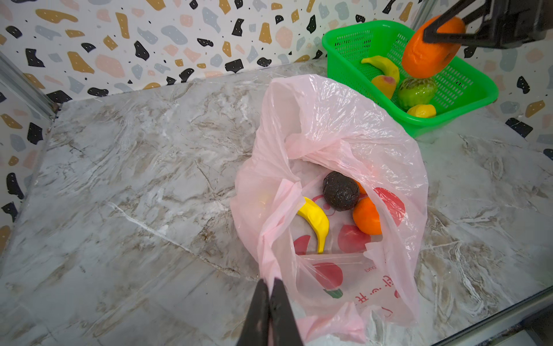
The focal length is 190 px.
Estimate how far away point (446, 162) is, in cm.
43.8
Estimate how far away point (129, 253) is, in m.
0.336
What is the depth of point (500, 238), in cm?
35.2
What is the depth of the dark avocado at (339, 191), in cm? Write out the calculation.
Actual span ≈ 6.6 cm
Edges: (323, 184), (357, 200)
Span in pixels = √((357 − 323)² + (200 − 184)²) = 38 px
Distance from the camera = focal length × actual span / span in pixels = 190 × 6.6 / 38 = 33.0 cm
